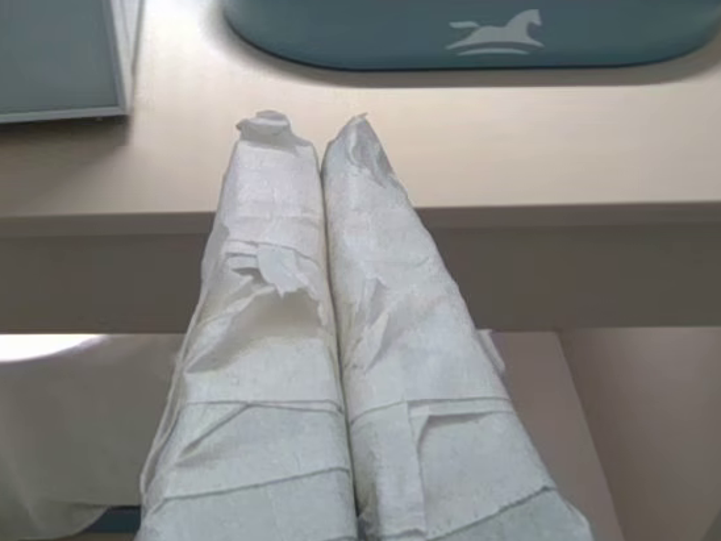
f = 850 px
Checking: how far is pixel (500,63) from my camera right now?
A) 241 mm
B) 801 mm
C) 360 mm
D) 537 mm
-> D)
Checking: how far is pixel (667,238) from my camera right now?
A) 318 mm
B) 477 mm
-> B)
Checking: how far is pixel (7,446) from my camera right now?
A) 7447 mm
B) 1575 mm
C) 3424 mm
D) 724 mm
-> D)
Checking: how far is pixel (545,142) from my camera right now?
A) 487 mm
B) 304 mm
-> A)
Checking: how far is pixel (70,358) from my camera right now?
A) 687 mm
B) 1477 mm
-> A)
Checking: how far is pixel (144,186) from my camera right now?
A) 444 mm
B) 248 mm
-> A)
